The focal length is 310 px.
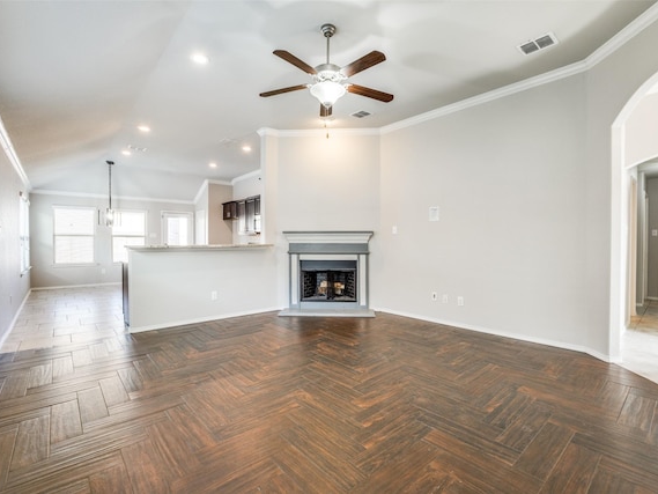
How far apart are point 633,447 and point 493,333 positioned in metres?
2.05

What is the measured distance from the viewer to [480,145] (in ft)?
12.7

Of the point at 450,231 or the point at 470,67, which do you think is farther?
the point at 450,231

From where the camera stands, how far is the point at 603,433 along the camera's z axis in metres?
1.84

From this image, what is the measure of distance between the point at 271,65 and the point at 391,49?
1.20 m

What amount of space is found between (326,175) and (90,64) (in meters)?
3.14

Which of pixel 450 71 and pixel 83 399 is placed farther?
pixel 450 71

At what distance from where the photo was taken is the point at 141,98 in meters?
3.82

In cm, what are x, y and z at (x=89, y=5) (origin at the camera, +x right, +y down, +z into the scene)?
(-154, -156, 201)

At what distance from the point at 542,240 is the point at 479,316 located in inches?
47.0

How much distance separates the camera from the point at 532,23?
2510 millimetres

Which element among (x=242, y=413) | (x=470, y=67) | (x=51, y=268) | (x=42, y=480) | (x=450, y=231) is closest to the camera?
(x=42, y=480)

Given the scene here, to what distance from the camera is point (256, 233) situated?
23.3ft

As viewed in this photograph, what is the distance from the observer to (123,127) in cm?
478

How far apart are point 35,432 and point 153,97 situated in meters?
3.53

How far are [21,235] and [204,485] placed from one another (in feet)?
21.9

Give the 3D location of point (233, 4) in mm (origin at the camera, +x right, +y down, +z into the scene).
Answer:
(-711, -1807, 2291)

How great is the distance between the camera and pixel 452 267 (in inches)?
164

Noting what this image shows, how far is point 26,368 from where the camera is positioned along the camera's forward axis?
2903 mm

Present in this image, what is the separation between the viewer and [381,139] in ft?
16.3

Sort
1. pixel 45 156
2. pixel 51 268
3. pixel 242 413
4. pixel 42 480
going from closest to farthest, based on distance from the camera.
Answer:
pixel 42 480 → pixel 242 413 → pixel 45 156 → pixel 51 268

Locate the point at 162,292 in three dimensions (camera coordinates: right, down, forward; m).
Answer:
(-2.22, 0.60, 4.14)

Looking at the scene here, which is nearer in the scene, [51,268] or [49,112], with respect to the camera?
[49,112]
